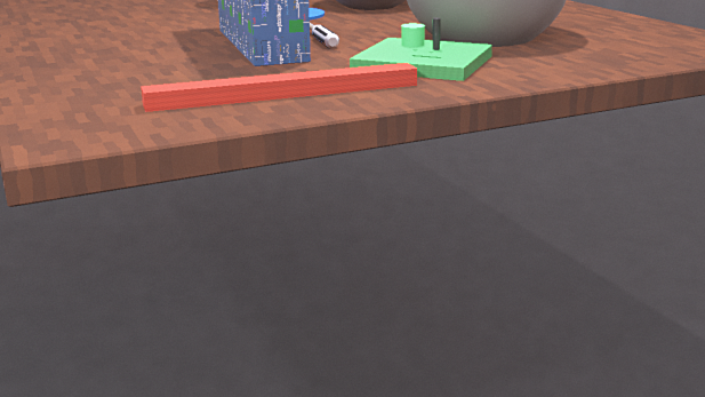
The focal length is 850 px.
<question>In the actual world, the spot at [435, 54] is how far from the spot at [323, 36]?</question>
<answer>about 6.3 inches</answer>
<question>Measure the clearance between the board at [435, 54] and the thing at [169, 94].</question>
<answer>about 0.5 inches</answer>
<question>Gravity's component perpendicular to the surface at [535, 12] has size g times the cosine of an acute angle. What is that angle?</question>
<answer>about 68 degrees</answer>
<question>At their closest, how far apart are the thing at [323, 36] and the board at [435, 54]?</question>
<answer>about 2.2 inches</answer>
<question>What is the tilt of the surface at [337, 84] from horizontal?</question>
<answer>about 90 degrees</answer>
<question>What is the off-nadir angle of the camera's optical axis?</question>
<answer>about 68 degrees</answer>
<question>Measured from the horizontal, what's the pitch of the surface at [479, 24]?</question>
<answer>about 58 degrees</answer>
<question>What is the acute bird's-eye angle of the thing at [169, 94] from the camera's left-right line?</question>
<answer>about 18 degrees</answer>
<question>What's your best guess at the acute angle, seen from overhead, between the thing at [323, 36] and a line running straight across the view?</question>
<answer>about 73 degrees</answer>
